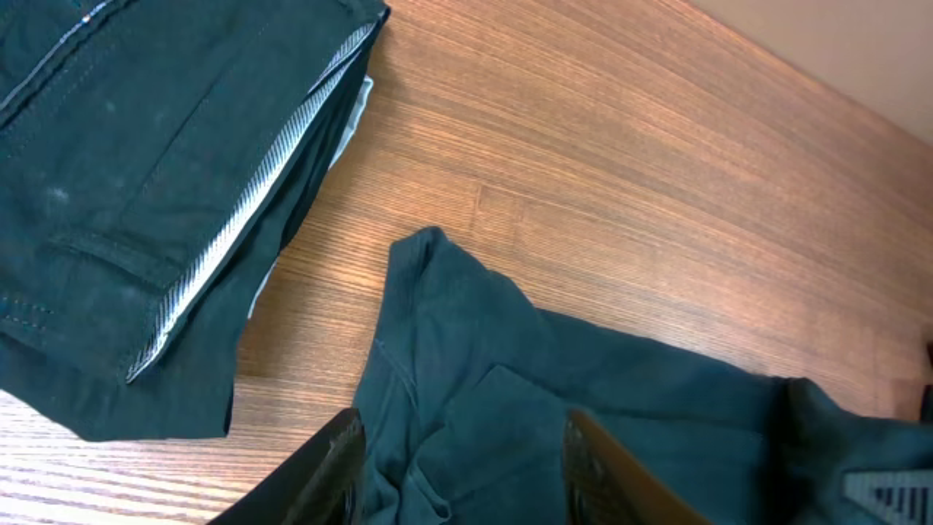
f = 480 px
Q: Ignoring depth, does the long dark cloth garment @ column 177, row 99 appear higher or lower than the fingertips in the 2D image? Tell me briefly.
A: The long dark cloth garment @ column 177, row 99 is higher in the 2D image.
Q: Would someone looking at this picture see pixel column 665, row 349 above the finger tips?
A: Yes.
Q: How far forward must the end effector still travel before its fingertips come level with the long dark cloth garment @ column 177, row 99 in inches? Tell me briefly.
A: Approx. 6.0 inches.
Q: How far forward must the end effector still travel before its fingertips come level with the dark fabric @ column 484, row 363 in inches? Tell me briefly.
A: Approx. 7.4 inches.
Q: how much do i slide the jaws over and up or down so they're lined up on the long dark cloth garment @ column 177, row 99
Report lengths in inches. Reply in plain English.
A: Needs 5.2 inches left and 1.8 inches up to point at the long dark cloth garment @ column 177, row 99.
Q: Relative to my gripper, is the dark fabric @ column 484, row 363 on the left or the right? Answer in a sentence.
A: The answer is right.
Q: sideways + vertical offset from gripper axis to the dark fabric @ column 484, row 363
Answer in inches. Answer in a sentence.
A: To center the dark fabric @ column 484, row 363 on the tool axis, the gripper moves 0.5 inches right and 5.1 inches down.
